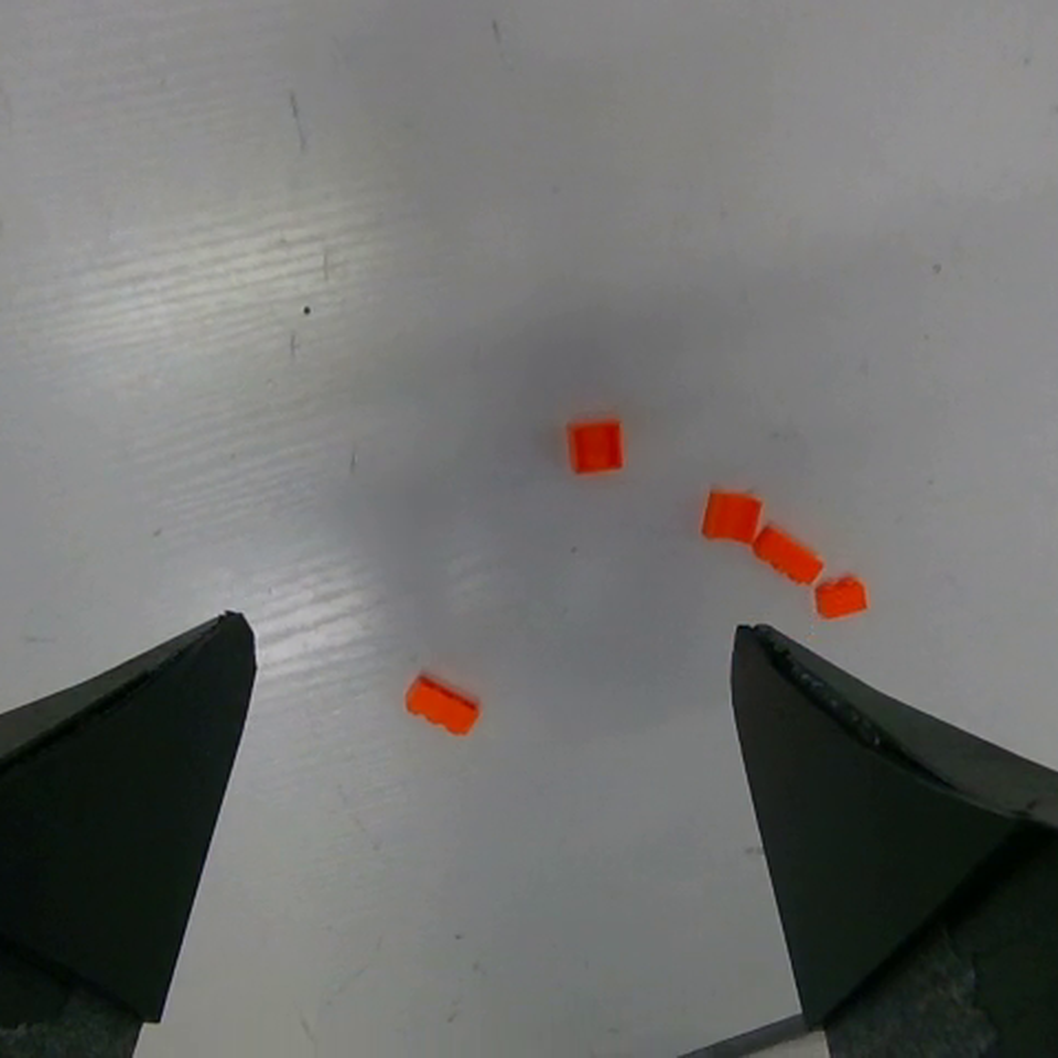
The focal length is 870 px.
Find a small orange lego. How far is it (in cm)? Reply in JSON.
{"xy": [430, 699], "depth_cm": 29.6}
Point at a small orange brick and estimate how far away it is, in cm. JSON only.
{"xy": [779, 549], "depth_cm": 30.2}
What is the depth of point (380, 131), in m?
0.257
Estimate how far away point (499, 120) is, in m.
0.261
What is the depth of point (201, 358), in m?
0.265
